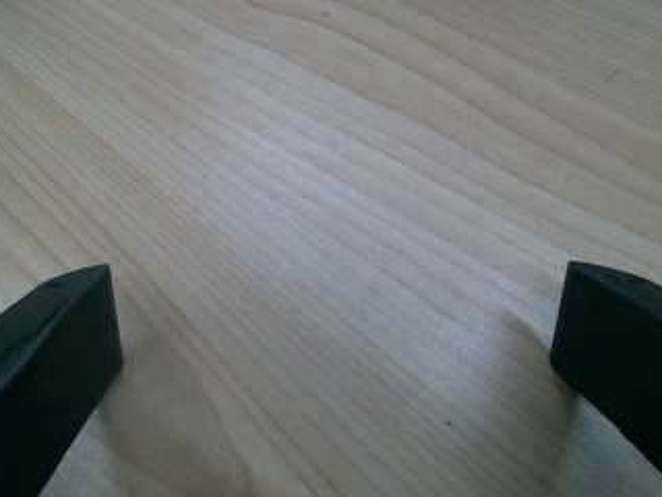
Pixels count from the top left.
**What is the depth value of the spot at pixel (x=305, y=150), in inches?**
Roughly 3.3in.

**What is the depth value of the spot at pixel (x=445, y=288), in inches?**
Roughly 2.8in.

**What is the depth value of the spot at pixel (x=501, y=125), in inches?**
Roughly 3.5in.

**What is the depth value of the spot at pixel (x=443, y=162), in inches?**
Roughly 3.3in.

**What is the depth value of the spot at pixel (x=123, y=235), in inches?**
Roughly 2.9in.

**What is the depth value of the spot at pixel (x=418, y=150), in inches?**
Roughly 3.3in.

